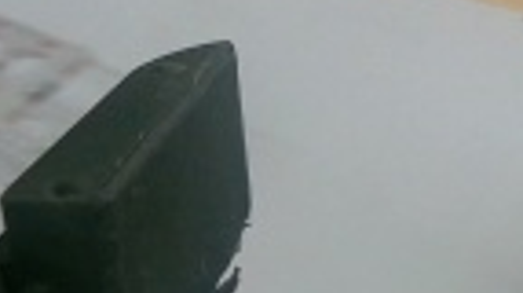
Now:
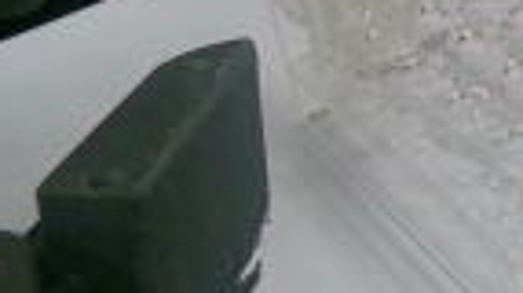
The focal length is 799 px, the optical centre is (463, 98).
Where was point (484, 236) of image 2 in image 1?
out of view
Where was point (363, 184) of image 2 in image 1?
out of view
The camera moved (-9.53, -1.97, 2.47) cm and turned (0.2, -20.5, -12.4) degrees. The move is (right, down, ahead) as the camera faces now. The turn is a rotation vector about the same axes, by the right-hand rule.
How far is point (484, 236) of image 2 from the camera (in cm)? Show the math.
Match in image 1: out of view, so can't triangulate
Estimated depth ≈ 27.1 cm
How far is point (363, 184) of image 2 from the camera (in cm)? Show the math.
Match in image 1: out of view, so can't triangulate
Estimated depth ≈ 32.0 cm
